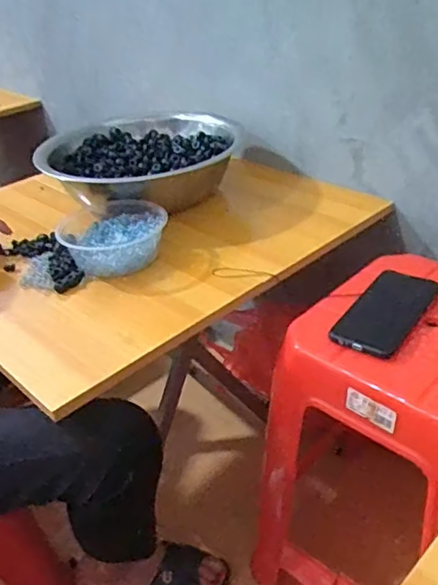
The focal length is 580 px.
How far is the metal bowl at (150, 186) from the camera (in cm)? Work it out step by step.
Endpoints: (33, 164), (241, 147)
Physical size ≈ 34.8 cm
Size in pixels = √((241 − 33)² + (164 − 147)²) = 209 px
Depth = focal length × physical size / size in pixels = 580 × 34.8 / 209 = 96.6 cm
